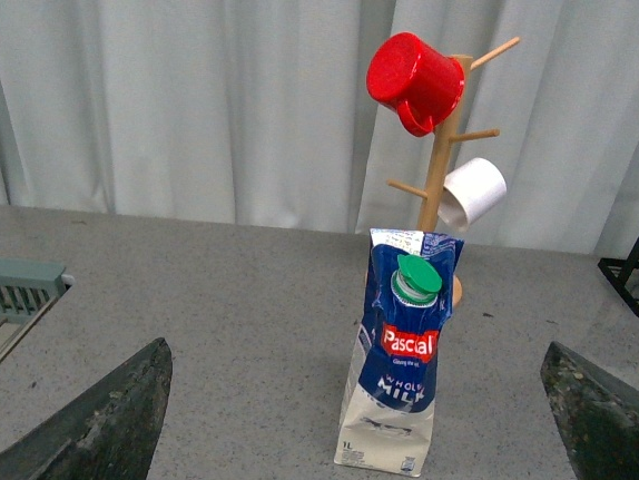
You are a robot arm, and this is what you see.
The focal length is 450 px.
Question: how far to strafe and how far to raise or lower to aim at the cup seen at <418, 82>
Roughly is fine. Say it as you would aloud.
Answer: Nine centimetres to the right; two centimetres up.

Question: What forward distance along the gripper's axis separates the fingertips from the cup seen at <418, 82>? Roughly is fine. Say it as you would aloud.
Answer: Thirty-five centimetres.

